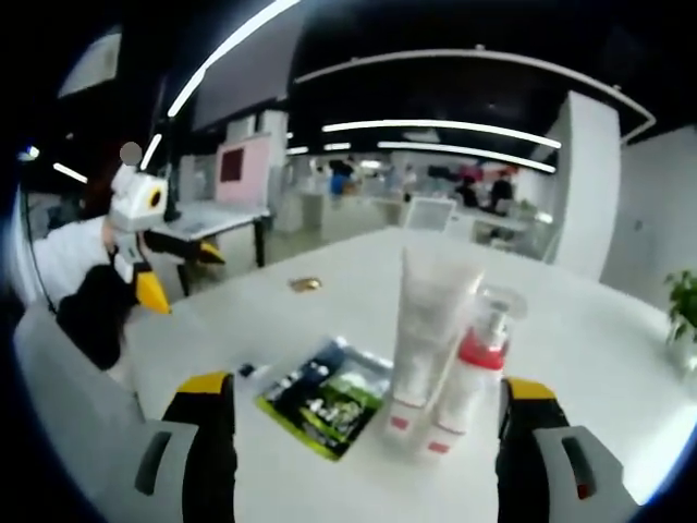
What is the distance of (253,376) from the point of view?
25.1 cm

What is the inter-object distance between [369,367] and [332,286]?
25.5 centimetres

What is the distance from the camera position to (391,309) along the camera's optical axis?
1.416 feet

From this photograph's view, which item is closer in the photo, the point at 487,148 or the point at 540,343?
the point at 540,343

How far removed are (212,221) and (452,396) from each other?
2.150 feet

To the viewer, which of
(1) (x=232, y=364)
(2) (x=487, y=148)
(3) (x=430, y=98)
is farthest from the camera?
(2) (x=487, y=148)

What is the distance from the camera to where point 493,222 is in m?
2.144

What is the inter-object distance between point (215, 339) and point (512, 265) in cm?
92.5

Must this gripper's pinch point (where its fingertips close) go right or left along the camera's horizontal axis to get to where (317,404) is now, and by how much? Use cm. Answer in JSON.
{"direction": "left", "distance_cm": 6.2}

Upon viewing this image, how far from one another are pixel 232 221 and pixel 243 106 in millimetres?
327

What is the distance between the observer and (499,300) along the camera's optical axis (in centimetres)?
13.7

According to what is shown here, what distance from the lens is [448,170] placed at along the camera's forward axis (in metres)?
3.624

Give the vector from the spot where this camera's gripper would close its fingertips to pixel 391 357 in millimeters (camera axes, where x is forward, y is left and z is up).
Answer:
(182, -29, -67)

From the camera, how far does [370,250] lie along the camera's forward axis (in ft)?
2.572

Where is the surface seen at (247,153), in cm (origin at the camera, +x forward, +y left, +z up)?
(58.8, 36.0, 37.1)

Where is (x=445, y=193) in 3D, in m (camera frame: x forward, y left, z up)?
(3.482, -1.366, 1.290)

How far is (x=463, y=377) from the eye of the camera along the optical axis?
0.461ft

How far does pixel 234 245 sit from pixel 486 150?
425.6cm

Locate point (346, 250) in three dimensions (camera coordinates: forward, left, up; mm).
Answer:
(767, 53, 72)

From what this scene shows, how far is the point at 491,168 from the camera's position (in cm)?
347.9

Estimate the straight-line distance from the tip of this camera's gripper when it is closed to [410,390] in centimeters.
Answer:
4.2

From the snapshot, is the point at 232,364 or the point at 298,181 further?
the point at 298,181

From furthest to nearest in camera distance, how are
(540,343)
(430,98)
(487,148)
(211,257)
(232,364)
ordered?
1. (487,148)
2. (430,98)
3. (540,343)
4. (211,257)
5. (232,364)

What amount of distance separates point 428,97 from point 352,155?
1.729 meters

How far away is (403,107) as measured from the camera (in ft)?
10.277

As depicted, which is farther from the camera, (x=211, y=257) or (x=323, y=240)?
(x=323, y=240)

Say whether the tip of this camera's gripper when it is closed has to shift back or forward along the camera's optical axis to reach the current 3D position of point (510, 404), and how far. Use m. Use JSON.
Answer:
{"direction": "back", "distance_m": 0.058}
